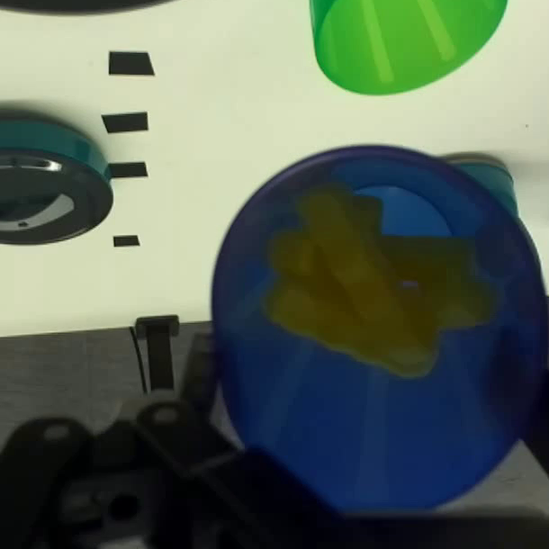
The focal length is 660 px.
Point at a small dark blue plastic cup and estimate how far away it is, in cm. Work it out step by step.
Pixel: (388, 438)
Endpoints: (214, 328), (547, 328)
Apparent span = 547 - 214 = 333 px
Physical span ≈ 7.3 cm
Depth = focal length × physical span / apparent span = 660 × 7.3 / 333 = 14.5 cm
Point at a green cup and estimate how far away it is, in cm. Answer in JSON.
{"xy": [408, 6], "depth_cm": 31.2}
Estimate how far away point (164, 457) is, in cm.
10.9
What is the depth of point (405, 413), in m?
0.151
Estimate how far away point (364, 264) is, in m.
0.149
